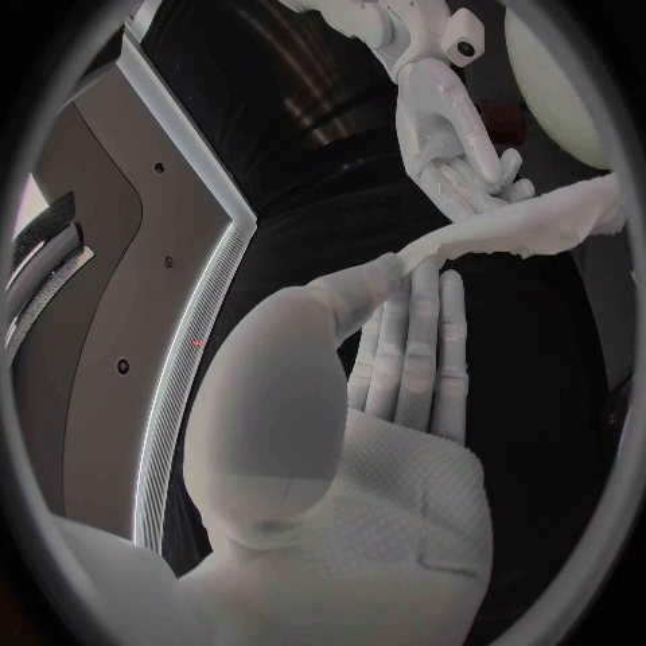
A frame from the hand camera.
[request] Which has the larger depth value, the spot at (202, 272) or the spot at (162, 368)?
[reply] spot at (202, 272)
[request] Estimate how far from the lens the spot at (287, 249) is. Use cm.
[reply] 100.9
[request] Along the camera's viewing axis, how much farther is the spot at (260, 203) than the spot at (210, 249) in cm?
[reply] 25.4
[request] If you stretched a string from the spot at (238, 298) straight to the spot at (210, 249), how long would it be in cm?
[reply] 37.0
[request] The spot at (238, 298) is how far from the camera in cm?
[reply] 105.2
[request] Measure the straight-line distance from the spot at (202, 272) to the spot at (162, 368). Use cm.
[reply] 54.2
